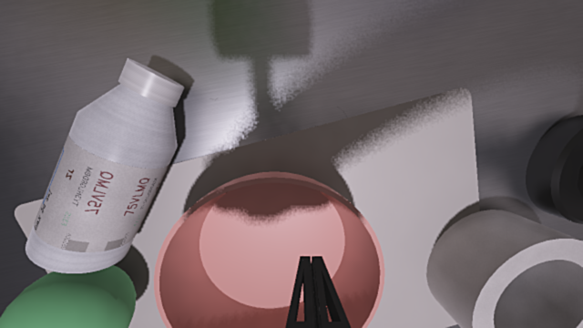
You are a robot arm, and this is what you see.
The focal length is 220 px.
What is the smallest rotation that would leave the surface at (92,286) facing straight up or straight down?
80°.
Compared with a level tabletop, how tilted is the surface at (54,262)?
6°.
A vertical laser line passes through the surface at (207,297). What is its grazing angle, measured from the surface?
16°.
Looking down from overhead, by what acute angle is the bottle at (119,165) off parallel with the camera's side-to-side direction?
61°.
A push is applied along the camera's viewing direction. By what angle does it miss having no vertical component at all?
78°.
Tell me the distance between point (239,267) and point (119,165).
0.113 m.
